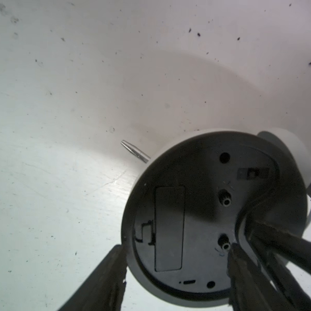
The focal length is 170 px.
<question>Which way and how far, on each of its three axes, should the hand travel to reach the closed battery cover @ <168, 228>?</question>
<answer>left 0.5 centimeters, up 0.6 centimeters, forward 1.0 centimeters</answer>
